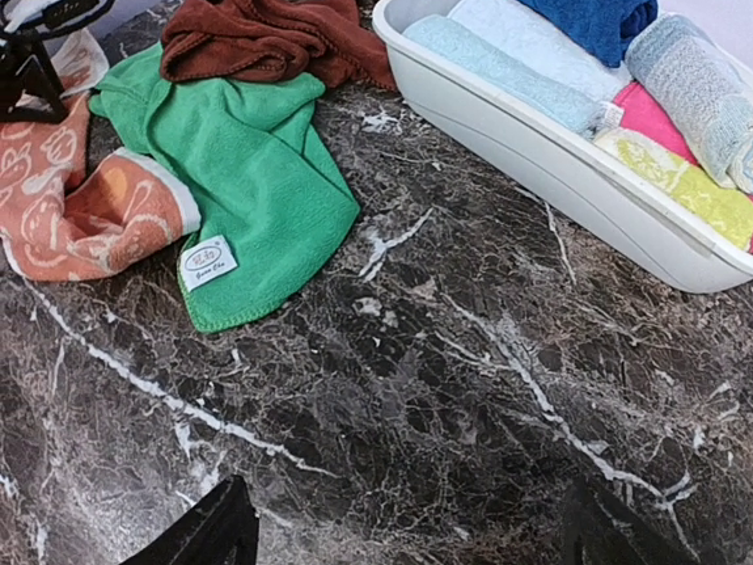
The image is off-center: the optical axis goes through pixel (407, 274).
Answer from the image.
(1) in camera coordinates (x right, y down, z forward), what is the position of the white tag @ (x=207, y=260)? use cm.
Solution: [-12.2, -0.9, 25.7]
